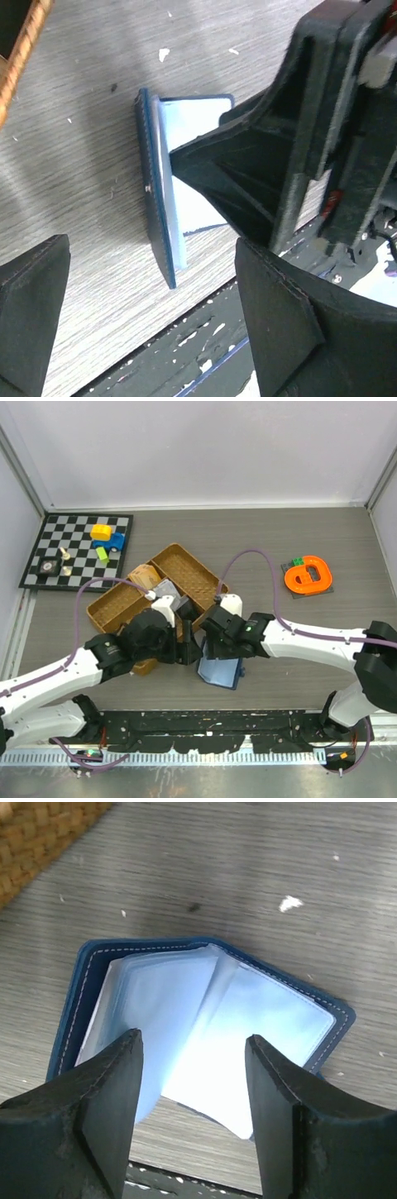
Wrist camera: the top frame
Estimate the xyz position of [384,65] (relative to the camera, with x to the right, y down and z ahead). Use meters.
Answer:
(0.047, -0.034, 0.098)

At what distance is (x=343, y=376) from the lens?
0.068 m

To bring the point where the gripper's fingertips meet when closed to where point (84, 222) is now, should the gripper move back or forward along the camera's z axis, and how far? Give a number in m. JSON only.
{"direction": "forward", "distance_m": 0.082}

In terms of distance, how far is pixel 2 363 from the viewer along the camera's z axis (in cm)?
8.0

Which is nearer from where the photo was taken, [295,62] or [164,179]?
[295,62]

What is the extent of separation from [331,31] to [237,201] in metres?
0.093

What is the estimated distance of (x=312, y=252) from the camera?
0.377 metres

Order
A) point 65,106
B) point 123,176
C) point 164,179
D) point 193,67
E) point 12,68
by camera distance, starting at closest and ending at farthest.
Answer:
1. point 12,68
2. point 164,179
3. point 65,106
4. point 123,176
5. point 193,67

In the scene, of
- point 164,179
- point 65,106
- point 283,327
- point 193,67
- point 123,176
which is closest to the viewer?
point 283,327

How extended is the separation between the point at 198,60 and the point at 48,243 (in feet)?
0.631

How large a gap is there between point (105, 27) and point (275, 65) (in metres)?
0.154

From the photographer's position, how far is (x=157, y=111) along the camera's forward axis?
191mm

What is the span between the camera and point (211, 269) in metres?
0.302

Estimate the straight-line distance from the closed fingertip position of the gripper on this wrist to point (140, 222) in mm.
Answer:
111

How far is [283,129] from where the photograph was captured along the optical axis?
131 mm

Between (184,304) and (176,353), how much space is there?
41 millimetres

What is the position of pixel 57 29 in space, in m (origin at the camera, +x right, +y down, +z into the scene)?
(-0.084, -0.100, 0.204)

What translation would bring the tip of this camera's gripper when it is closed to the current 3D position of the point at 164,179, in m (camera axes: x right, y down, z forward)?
(0.002, -0.029, 0.041)

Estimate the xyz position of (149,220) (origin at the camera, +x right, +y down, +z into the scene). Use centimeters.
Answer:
(-3.4, 1.5, 24.3)

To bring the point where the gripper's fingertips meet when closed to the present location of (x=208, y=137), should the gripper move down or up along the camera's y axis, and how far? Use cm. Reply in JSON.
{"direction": "up", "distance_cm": 4.7}

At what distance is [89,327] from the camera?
0.796ft

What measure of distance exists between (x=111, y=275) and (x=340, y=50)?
7.97 inches

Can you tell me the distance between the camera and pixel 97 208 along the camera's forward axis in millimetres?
234

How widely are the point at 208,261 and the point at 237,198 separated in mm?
135

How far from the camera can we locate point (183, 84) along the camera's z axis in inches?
10.30

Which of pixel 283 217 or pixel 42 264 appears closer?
pixel 42 264

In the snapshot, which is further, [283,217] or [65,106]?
[65,106]
